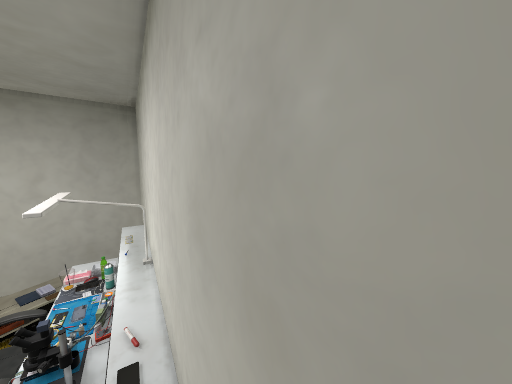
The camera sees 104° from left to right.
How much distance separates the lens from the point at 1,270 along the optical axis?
2498 millimetres

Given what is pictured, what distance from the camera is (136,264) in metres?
1.53

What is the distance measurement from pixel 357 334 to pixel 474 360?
51 mm

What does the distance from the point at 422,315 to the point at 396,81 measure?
0.11 meters

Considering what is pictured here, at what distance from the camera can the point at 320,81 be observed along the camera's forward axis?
0.13 metres

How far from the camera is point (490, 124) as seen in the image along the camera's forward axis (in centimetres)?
7.0

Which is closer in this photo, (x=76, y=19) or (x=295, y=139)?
(x=295, y=139)

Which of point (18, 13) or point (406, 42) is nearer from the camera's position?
point (406, 42)

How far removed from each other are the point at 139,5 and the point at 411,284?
1.34m

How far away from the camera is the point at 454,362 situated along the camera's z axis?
3.19 inches

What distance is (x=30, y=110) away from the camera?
240.4cm

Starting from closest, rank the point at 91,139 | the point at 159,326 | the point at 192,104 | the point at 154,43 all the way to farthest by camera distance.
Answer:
the point at 192,104, the point at 154,43, the point at 159,326, the point at 91,139

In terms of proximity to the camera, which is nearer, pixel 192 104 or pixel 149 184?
pixel 192 104

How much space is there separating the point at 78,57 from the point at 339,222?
2106 millimetres

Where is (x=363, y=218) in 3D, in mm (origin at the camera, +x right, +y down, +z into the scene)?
(59, 15, 110)

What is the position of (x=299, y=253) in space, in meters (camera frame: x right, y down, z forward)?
(0.034, 0.047, 0.155)

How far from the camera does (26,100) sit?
2375 mm

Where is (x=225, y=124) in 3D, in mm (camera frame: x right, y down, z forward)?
(-39, -87, 259)

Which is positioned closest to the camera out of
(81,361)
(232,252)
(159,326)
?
(232,252)

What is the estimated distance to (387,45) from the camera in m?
0.10

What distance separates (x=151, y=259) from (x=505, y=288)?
180.5 centimetres

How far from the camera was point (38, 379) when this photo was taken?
1.05 metres

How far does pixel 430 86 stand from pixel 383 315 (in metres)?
0.11
